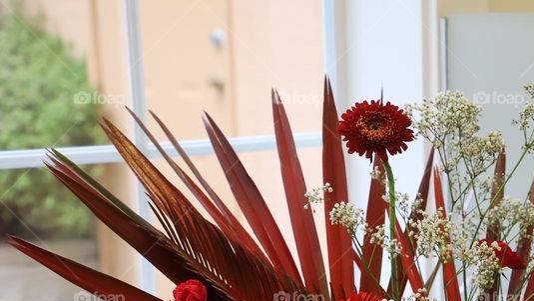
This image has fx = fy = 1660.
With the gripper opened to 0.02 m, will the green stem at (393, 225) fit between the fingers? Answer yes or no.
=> yes
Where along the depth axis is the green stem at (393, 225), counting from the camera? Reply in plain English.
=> It's roughly 1.66 m from the lens.
